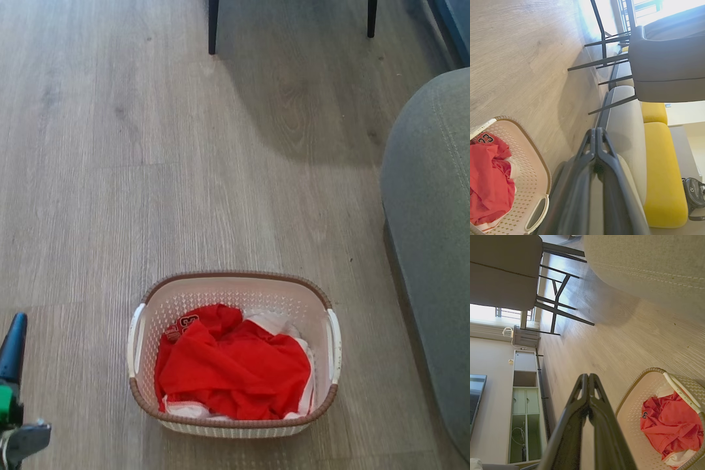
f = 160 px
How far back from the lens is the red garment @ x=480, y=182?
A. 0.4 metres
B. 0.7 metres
A.
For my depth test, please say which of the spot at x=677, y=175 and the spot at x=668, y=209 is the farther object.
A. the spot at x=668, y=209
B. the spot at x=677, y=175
B.
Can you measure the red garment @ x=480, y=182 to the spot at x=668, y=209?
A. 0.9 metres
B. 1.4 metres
B.
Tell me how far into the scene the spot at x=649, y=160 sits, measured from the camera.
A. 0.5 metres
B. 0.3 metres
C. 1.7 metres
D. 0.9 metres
C.
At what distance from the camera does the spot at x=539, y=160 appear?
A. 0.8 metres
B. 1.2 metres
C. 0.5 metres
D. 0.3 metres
C.
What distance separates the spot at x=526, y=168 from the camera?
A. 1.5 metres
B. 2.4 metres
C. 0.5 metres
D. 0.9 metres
C.
